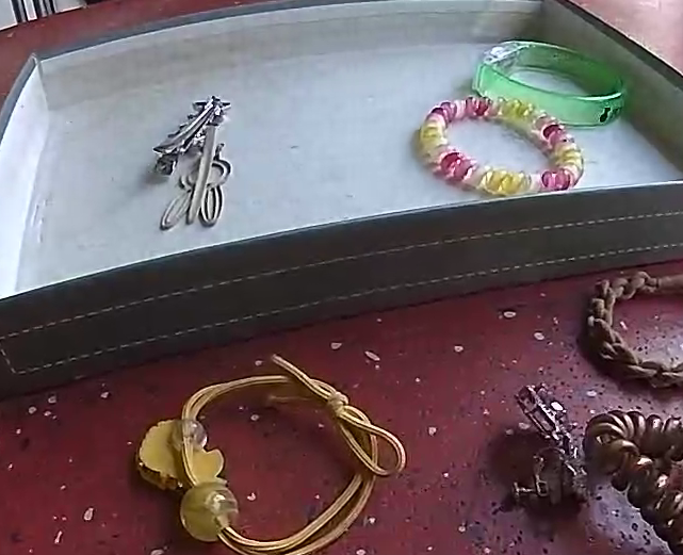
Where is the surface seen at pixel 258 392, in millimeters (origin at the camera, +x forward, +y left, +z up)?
(170, 22, -30)

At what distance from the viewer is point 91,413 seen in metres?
0.172

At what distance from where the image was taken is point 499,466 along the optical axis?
0.508ft

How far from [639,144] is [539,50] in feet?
0.282

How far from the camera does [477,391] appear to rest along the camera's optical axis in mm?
173

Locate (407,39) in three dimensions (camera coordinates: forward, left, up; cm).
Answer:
(35.5, -3.5, 13.6)

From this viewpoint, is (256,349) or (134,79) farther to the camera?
(134,79)

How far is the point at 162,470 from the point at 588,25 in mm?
311

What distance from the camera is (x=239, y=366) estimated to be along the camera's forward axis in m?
0.182

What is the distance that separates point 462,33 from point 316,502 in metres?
0.297

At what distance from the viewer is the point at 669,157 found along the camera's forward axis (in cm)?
26.6

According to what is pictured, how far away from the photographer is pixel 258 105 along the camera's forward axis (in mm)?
298

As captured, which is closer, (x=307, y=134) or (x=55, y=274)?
(x=55, y=274)

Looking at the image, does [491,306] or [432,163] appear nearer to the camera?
[491,306]

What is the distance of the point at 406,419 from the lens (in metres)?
0.167

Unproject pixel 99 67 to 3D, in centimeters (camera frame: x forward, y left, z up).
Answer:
(31.8, 12.5, 11.5)

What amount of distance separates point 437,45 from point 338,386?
250mm

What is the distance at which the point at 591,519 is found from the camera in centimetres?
14.2

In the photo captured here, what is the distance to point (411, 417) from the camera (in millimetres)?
167

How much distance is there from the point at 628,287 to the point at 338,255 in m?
0.095

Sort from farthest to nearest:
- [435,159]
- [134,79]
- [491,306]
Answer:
[134,79]
[435,159]
[491,306]

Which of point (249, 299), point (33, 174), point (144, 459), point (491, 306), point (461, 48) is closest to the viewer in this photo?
point (144, 459)

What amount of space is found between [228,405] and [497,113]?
180 mm
